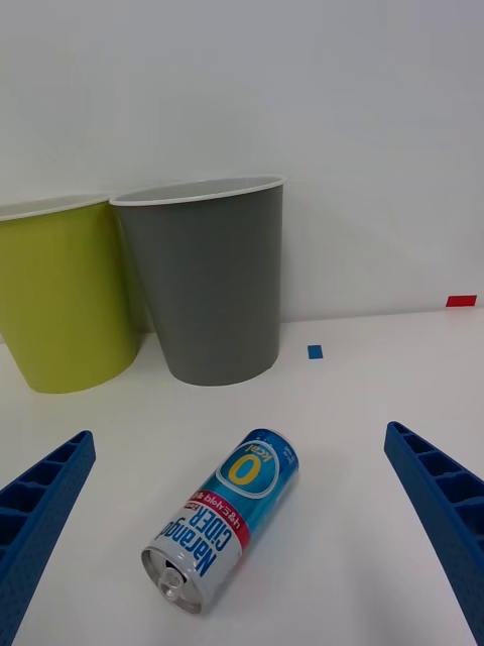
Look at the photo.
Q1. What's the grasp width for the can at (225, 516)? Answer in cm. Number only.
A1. 5.3

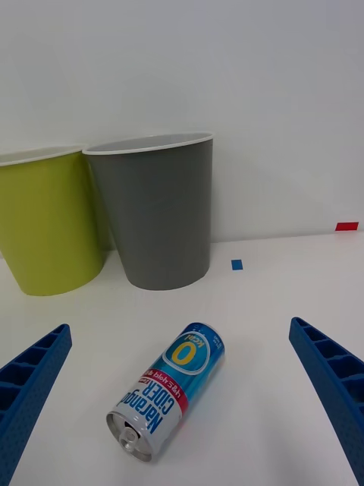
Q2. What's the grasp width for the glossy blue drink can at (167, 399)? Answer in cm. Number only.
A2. 5.1

